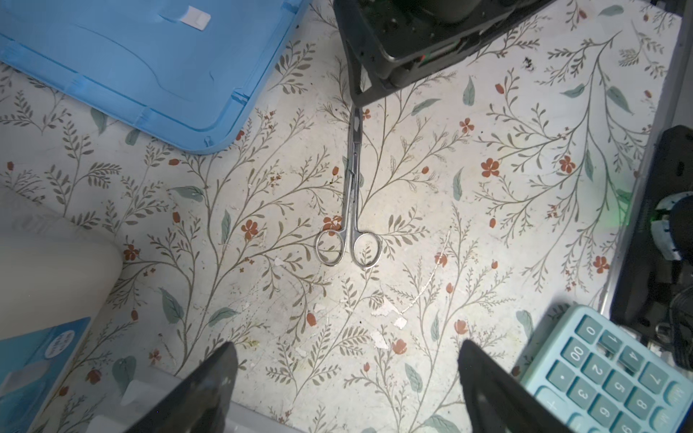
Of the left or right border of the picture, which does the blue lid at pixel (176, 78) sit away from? right
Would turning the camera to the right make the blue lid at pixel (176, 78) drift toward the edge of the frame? yes
